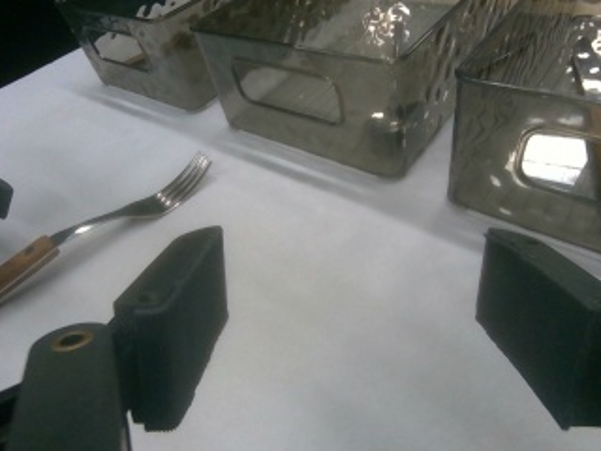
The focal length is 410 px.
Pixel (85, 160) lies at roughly 322 millimeters from the camera.
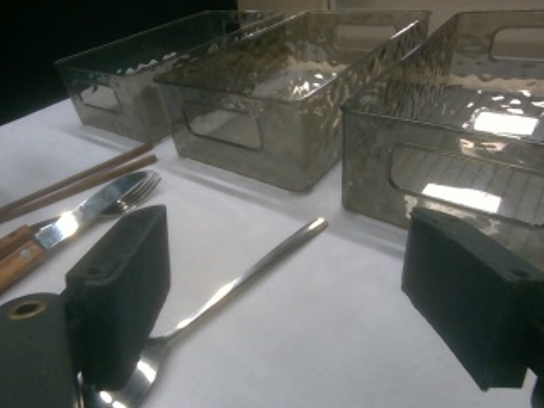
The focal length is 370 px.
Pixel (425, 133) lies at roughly 199 millimeters from the camera.
